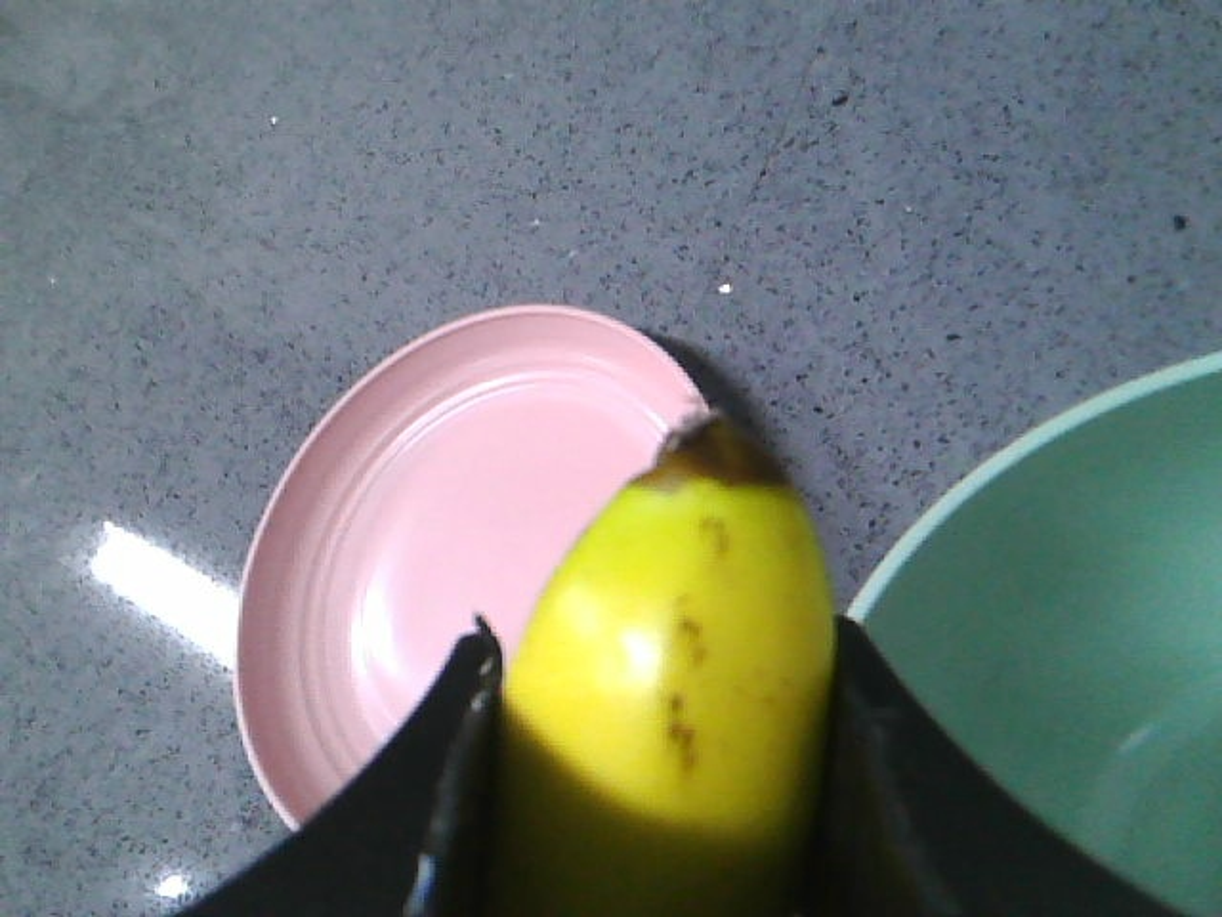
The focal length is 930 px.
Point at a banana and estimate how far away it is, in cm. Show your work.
Pixel: (669, 682)
Endpoints: (512, 659), (830, 681)
Apparent span = sqrt((830 - 512)**2 + (681 - 659)**2) = 319 px
True span ~ 3.2 cm
Distance = focal length * true span / apparent span = 930 * 3.2 / 319 = 9.3 cm
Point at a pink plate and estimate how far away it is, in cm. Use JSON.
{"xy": [440, 491], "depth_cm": 36.0}
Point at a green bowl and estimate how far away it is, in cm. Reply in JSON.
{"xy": [1045, 610], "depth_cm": 21.0}
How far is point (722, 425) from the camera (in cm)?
10.2
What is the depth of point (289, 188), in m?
0.501
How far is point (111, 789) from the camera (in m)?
0.379
